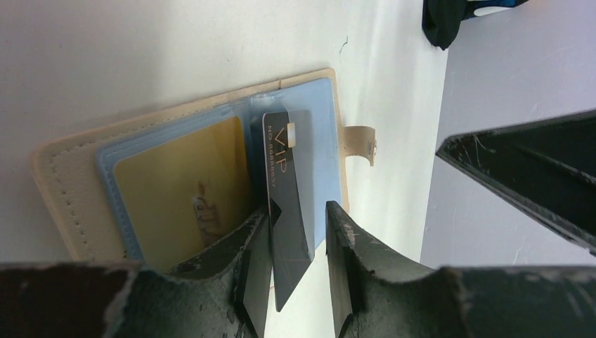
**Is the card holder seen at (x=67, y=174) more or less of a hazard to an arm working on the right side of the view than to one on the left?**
Less

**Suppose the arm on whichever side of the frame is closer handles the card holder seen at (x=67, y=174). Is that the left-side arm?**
Yes

